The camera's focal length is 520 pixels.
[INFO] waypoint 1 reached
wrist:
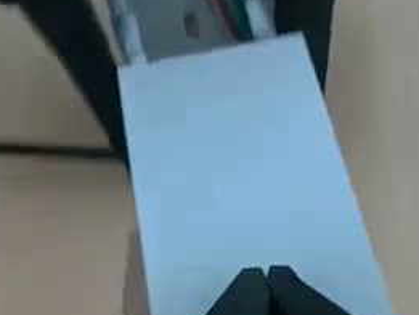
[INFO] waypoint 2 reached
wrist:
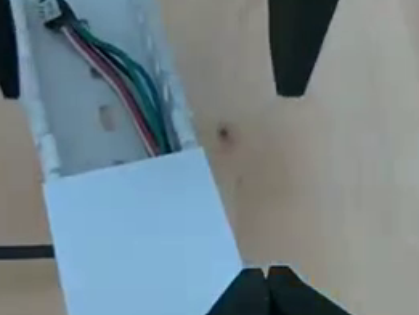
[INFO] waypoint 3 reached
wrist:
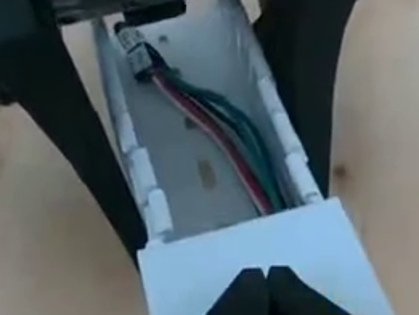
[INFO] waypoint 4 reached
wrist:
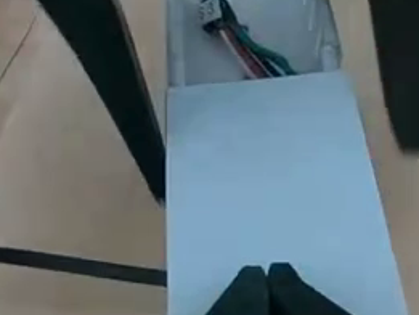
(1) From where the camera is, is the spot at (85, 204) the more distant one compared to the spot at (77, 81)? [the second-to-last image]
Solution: yes
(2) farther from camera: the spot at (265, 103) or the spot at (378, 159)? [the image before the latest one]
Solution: The spot at (378, 159) is the more distant one.
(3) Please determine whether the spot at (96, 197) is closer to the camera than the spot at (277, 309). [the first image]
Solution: no
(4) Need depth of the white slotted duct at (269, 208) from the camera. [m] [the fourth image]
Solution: Looks like 0.118 metres.
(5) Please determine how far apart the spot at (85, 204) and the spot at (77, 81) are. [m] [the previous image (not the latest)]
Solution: approx 0.068 metres
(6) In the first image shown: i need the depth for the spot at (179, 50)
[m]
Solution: Approximately 0.148 metres.
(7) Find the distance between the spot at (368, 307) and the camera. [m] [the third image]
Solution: Estimated at 0.112 metres.
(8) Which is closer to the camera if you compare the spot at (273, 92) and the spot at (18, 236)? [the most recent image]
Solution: Pretty sure it's the spot at (273, 92).
